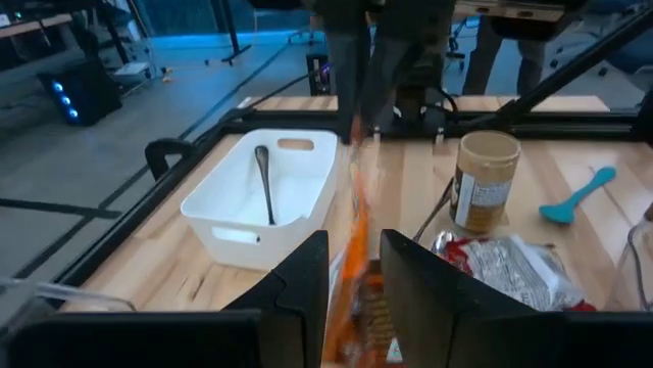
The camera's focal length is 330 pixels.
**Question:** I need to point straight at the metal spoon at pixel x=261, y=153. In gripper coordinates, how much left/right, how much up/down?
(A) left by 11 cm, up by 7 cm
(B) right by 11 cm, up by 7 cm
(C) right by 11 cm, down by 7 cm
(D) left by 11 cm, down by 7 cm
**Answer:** D

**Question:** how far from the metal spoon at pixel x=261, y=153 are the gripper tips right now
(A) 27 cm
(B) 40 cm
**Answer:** B

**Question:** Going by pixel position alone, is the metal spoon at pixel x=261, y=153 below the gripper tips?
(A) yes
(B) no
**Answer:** B

